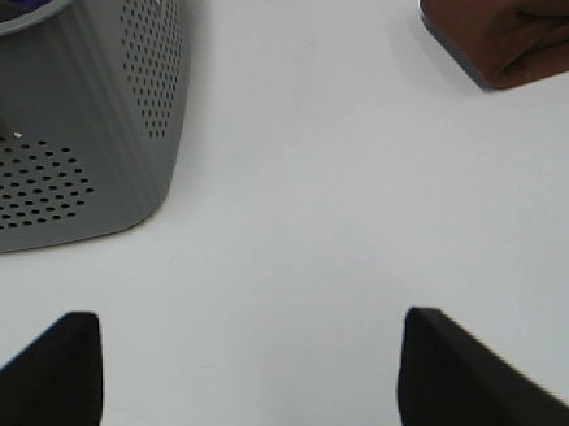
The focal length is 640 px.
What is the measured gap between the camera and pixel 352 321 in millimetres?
402

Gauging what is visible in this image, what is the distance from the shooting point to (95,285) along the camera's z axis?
442mm

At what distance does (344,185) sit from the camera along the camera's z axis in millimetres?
469

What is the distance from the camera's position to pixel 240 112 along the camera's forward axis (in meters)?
0.533

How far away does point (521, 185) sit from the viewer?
1.473 feet

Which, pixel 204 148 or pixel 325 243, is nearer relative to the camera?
pixel 325 243

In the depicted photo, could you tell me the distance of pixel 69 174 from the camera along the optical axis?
40.4 centimetres

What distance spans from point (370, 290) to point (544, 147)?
169 mm

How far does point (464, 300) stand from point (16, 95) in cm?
28.8

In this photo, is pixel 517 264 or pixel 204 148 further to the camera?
pixel 204 148

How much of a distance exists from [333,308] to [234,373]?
7.3 centimetres

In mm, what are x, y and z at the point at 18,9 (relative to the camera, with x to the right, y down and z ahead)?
(-215, -165, 506)

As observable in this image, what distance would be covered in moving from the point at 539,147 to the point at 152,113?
27.5 centimetres

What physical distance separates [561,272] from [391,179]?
0.410ft

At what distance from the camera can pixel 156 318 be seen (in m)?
0.421

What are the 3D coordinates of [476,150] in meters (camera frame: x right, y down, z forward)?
(0.138, -0.046, 0.473)

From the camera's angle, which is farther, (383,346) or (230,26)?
(230,26)

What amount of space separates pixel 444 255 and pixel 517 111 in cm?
14.3

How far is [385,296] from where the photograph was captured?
410 millimetres

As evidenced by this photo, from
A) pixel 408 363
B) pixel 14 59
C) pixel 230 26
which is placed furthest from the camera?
pixel 230 26

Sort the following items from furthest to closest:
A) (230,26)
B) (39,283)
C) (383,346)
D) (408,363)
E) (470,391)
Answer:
(230,26)
(39,283)
(383,346)
(408,363)
(470,391)

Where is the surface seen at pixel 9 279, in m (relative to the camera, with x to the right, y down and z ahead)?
(-0.197, 0.048, 0.455)

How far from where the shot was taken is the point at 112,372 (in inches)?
15.79
